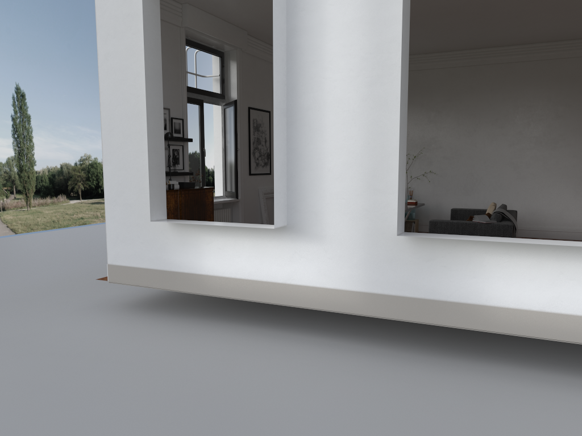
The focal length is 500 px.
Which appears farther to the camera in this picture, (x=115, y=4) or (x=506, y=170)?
(x=506, y=170)

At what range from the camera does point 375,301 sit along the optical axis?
5.14 m

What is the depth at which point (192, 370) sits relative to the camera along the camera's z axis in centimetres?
478

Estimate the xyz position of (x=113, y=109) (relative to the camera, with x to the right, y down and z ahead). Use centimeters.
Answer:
(-224, -151, 634)

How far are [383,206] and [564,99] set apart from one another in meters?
7.32

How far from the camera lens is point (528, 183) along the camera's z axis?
10618mm

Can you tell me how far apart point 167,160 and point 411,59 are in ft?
21.3

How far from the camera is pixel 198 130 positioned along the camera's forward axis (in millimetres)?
8815

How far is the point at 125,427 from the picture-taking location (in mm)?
3736

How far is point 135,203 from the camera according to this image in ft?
20.9

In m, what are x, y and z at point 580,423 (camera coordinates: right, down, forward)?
(2.17, 1.46, 3.78)

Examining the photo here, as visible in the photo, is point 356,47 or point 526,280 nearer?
point 526,280

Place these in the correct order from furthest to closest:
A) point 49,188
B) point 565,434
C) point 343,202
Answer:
point 49,188
point 343,202
point 565,434

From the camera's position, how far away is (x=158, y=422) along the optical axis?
12.5 feet

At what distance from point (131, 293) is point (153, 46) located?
3.72m

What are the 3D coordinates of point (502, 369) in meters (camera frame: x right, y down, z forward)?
(2.01, 1.34, 4.78)

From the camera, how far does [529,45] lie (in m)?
10.3

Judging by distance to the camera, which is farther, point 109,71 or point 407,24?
point 109,71

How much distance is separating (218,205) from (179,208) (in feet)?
8.96

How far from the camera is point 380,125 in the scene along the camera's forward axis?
4.92m

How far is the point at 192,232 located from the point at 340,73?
99.0 inches

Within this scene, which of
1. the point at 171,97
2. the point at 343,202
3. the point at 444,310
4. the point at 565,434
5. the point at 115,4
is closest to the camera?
the point at 565,434

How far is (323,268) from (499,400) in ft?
6.82
